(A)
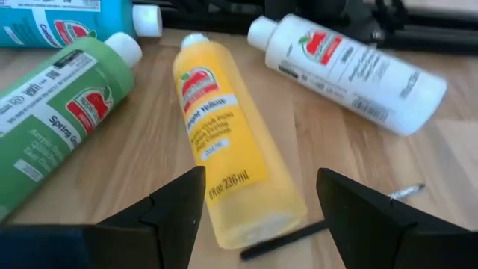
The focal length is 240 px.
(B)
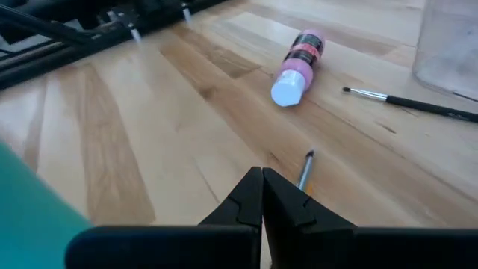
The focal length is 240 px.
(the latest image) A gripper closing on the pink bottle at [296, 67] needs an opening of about 3 cm.
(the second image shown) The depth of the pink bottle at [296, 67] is 22 cm.
